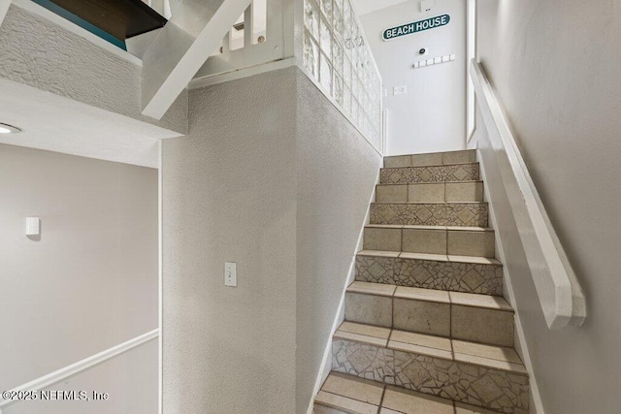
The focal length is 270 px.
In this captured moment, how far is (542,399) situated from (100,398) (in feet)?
9.31

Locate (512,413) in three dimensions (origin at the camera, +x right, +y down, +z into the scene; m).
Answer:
(0.88, 0.90, 1.17)

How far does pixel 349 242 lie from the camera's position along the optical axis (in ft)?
5.85

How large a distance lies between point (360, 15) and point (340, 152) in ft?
11.5

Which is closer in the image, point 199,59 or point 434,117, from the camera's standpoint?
point 199,59

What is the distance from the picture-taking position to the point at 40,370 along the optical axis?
5.91ft

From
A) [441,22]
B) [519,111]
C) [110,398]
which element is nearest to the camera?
[519,111]

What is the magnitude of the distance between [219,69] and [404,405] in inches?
66.4

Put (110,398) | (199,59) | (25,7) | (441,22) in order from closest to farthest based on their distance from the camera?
(25,7), (199,59), (110,398), (441,22)

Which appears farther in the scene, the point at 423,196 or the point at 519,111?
the point at 423,196

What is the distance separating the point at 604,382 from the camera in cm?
68

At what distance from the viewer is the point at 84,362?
2.02 meters

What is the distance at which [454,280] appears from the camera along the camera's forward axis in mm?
1662

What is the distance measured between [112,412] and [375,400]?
2274mm

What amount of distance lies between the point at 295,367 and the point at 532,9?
1.83 meters

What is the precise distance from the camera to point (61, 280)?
75.4 inches

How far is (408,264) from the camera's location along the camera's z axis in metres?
1.75

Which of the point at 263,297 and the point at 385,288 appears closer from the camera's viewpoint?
the point at 263,297

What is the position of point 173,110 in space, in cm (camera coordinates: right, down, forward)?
(-60, -42, 118)

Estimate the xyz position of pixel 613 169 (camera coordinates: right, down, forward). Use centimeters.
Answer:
(72, -9, 64)

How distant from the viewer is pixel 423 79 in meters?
3.63

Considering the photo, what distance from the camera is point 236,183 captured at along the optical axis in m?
1.14

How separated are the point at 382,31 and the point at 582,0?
3.62 meters
